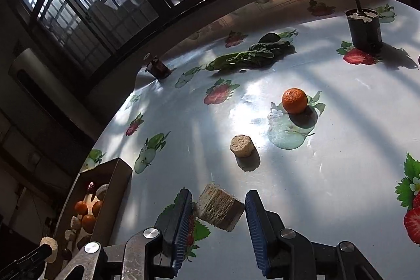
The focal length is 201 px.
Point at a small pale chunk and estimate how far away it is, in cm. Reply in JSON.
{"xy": [243, 146], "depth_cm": 22.5}
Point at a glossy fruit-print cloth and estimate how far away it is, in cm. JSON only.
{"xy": [351, 163], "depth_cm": 16.0}
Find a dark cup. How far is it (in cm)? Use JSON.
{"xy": [364, 30], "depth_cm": 20.9}
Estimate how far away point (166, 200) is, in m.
0.260
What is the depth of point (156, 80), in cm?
66.9
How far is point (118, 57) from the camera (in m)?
1.494
